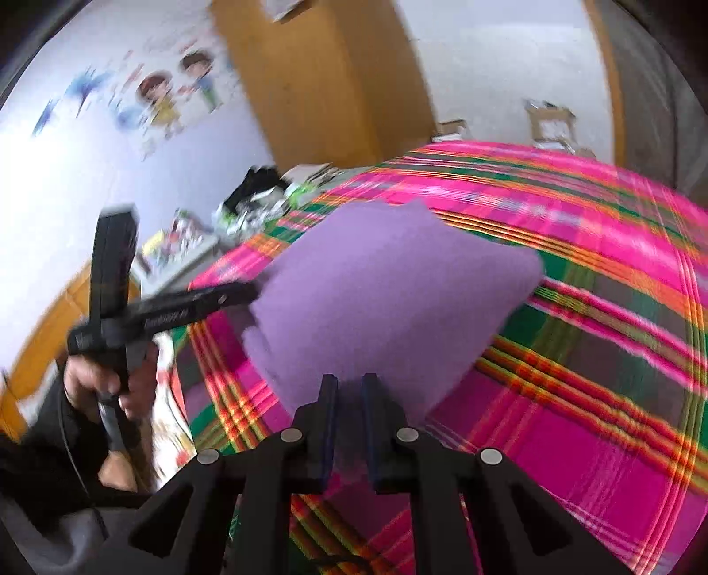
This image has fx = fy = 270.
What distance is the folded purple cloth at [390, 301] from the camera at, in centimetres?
15.7 centimetres

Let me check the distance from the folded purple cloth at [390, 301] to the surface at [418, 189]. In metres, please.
0.288 metres

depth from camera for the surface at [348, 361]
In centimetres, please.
14.0 centimetres

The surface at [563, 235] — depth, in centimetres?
20.4 centimetres

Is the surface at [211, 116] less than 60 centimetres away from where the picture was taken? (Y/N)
N

